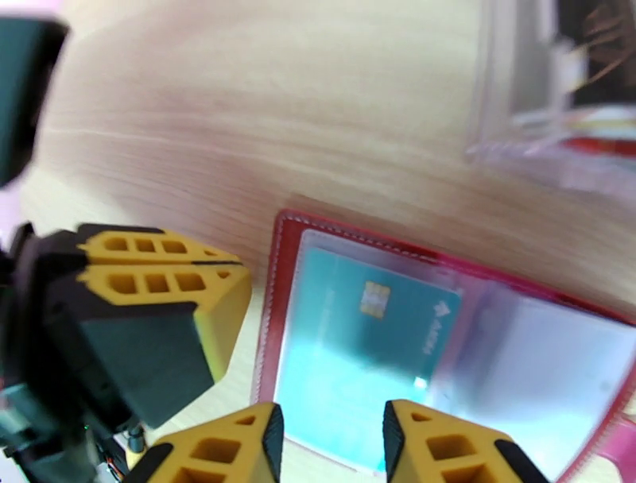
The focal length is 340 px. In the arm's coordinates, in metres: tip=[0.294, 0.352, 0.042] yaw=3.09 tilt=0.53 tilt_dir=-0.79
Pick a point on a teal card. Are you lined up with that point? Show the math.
Teal card: at (357, 342)
Going straight down, the gripper lands at: (366, 374)
Offset right in the image: about -0.004 m
Offset up in the image: about 0.013 m
Image right, in the arm's axes = (cos(yaw), sin(yaw)) = (cos(3.09), sin(3.09)) = (-0.999, 0.052)
Image up, in the arm's axes = (-sin(yaw), cos(yaw)) = (-0.052, -0.999)
Move = offset right * image right + offset up * image up = -0.004 * (-0.999, 0.052) + 0.013 * (-0.052, -0.999) = (0.003, -0.013) m
Goal = tip + move = (0.294, 0.352) + (0.003, -0.013) = (0.297, 0.339) m
Distance to move = sqrt(0.003^2 + (-0.013)^2) = 0.013 m
Lined up (within 0.02 m)? 0.013 < 0.02, so yes
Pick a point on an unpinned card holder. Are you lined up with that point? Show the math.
Unpinned card holder: at (269, 318)
Going straight down, the gripper lands at: (366, 374)
Offset right in the image: about -0.045 m
Offset up in the image: about 0.015 m
Image right, in the arm's axes = (cos(yaw), sin(yaw)) = (cos(3.09), sin(3.09)) = (-0.999, 0.052)
Image up, in the arm's axes = (-sin(yaw), cos(yaw)) = (-0.052, -0.999)
Move = offset right * image right + offset up * image up = -0.045 * (-0.999, 0.052) + 0.015 * (-0.052, -0.999) = (0.044, -0.017) m
Goal = tip + move = (0.294, 0.352) + (0.044, -0.017) = (0.338, 0.335) m
Distance to move = sqrt(0.044^2 + (-0.017)^2) = 0.047 m
Lined up (within 0.02 m)? 0.047 >= 0.02, so no
